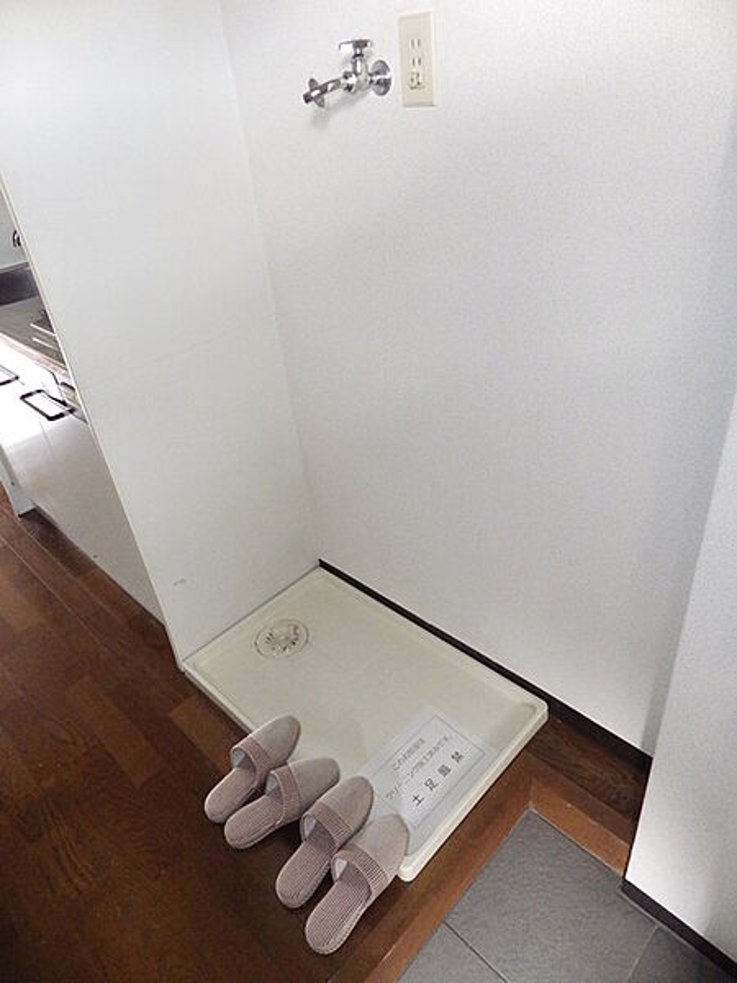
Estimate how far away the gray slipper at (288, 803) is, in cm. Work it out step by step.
Edges: (233, 848), (327, 758)
True size parallel to the image plane ≈ 27.8 cm
Apparent size = sqrt((327 - 233)^2 + (848 - 758)^2) = 130 px
Focal length ≈ 620 px
Distance = focal length * true size / apparent size = 620 * 27.8 / 130 = 132.6 cm
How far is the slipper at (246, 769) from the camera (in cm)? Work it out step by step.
Edges: (297, 719), (205, 814)
True size parallel to the image plane ≈ 29.7 cm
Apparent size = sqrt((297 - 205)^2 + (814 - 719)^2) = 132 px
Distance = focal length * true size / apparent size = 620 * 29.7 / 132 = 139.5 cm
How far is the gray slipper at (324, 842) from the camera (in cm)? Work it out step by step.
Edges: (365, 779), (278, 899)
True size parallel to the image plane ≈ 29.7 cm
Apparent size = sqrt((365 - 278)^2 + (899 - 779)^2) = 148 px
Distance = focal length * true size / apparent size = 620 * 29.7 / 148 = 124.4 cm
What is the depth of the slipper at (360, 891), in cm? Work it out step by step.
Edges: (402, 819), (307, 943)
True size parallel to the image plane ≈ 29.6 cm
Apparent size = sqrt((402 - 307)^2 + (943 - 819)^2) = 156 px
Distance = focal length * true size / apparent size = 620 * 29.6 / 156 = 117.6 cm
